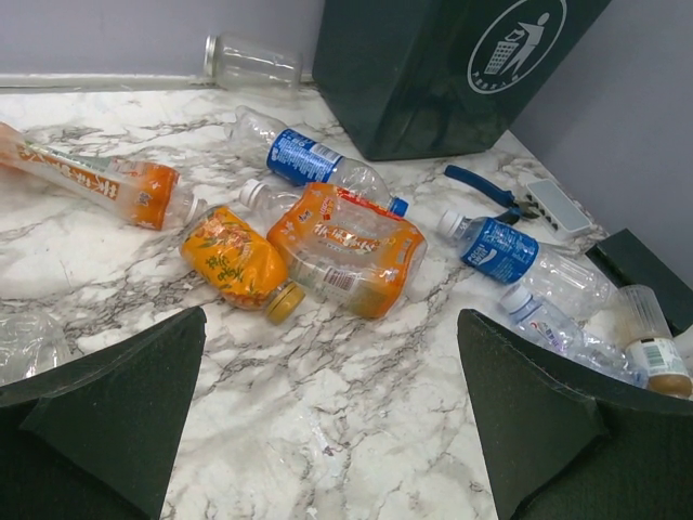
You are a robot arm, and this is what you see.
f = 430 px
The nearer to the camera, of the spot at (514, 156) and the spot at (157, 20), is the spot at (157, 20).
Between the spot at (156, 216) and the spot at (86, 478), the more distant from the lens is the spot at (156, 216).
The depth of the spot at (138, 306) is 37 centimetres.
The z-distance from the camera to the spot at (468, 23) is 44 centimetres.
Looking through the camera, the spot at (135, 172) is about 40 centimetres away.
